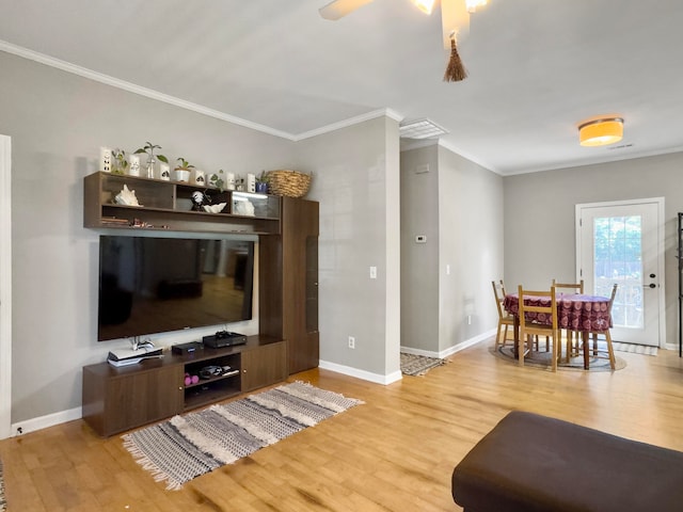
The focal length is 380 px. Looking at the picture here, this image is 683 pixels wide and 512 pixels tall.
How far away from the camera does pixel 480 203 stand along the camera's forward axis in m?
5.84

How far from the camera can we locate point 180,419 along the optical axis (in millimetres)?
2871

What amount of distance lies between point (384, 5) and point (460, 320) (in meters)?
4.09

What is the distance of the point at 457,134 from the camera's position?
4609 millimetres

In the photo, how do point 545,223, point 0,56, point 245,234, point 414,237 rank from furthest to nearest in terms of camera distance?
point 545,223, point 414,237, point 245,234, point 0,56

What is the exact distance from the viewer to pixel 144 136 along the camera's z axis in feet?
10.9

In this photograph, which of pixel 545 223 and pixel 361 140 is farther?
pixel 545 223

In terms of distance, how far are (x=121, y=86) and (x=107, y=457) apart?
2826 mm

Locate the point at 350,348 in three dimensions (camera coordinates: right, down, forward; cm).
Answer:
(10, 99, 405)

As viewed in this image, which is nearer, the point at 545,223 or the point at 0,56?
the point at 0,56

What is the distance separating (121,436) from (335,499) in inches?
64.7

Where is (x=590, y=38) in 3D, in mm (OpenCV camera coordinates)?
(1679, -1463, 2545)

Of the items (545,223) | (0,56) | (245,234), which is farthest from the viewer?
(545,223)

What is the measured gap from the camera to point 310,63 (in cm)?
288

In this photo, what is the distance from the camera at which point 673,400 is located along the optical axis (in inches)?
131

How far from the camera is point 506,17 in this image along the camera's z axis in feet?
7.57

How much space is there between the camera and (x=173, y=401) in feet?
9.66

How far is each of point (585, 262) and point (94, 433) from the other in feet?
21.0

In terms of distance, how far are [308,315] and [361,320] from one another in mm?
630

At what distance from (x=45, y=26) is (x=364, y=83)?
88.0 inches

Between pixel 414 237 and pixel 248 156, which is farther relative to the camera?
pixel 414 237

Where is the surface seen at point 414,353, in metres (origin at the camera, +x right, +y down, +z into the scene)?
(0.95, 1.27, 4.89)

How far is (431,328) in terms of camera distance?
4.79 m
